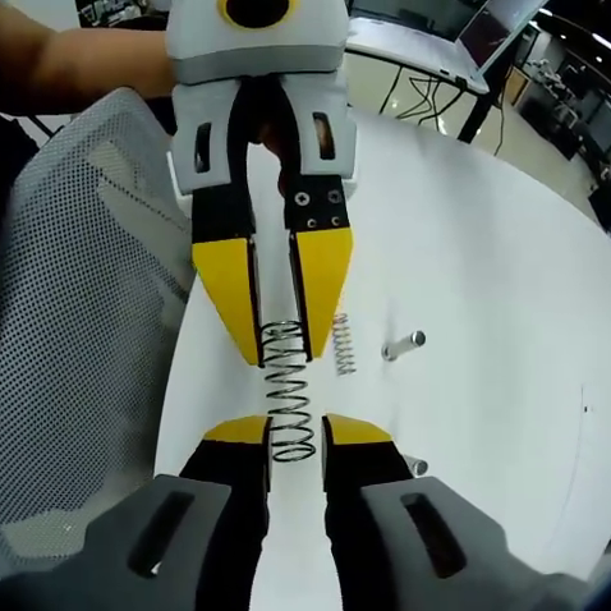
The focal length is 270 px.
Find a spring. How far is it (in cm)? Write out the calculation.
Pixel: (341, 330)
Endpoints: (339, 315), (346, 373)
Apparent span = √((346 − 339)² + (373 − 315)²) = 58 px
Physical span ≈ 5.2 cm
Depth = focal length × physical span ÷ apparent span = 270 × 5.2 ÷ 58 = 24.2 cm
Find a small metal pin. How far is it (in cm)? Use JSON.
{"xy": [393, 349], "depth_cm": 21.5}
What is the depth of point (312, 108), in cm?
9.2
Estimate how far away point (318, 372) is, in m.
0.224
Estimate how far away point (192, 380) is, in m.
0.218
